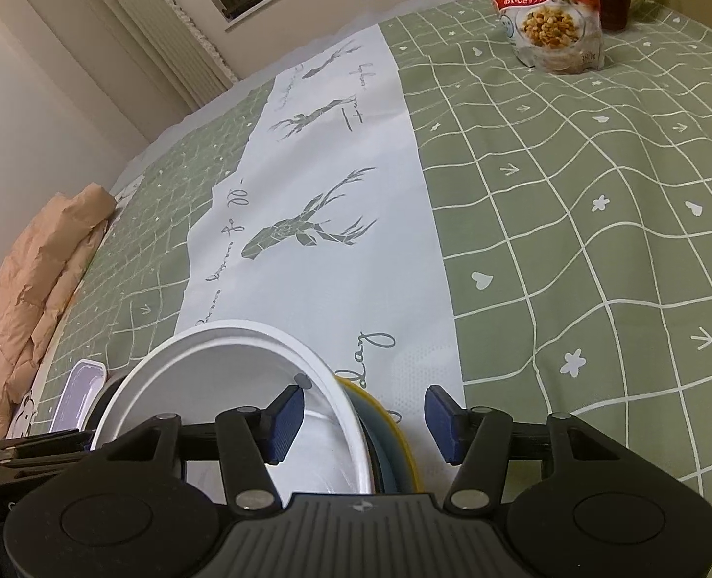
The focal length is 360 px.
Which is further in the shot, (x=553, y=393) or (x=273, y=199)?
(x=273, y=199)

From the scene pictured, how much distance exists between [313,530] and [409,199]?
28.5 cm

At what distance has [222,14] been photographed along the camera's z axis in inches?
62.09

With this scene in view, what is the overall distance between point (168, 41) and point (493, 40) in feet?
6.91

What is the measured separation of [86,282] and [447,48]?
35.33 inches

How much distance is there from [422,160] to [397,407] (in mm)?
230

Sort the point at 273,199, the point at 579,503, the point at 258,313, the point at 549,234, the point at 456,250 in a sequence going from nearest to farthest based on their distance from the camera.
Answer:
the point at 579,503, the point at 549,234, the point at 456,250, the point at 258,313, the point at 273,199

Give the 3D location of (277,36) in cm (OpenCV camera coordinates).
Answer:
(-45.1, -143.8, 167.9)

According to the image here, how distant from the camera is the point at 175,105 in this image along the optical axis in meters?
1.91

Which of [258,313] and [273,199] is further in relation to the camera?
[273,199]

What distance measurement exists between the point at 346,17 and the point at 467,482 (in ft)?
7.01

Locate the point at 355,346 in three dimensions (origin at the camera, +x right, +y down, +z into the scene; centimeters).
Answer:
(-0.1, 3.9, 24.5)

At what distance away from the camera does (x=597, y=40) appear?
0.920 ft

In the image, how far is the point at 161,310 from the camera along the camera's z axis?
1.347 feet

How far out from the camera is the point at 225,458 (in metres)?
0.07

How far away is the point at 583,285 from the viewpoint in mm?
166

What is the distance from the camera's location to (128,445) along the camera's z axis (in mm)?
65

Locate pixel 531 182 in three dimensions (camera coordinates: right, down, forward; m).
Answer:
(0.136, -0.085, 0.254)

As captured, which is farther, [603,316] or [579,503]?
[603,316]

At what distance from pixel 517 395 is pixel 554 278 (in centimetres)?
7.8

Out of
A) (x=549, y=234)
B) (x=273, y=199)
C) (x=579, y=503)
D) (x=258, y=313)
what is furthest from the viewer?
(x=273, y=199)

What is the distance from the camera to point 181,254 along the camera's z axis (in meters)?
0.43

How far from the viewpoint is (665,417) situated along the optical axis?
11.1 cm
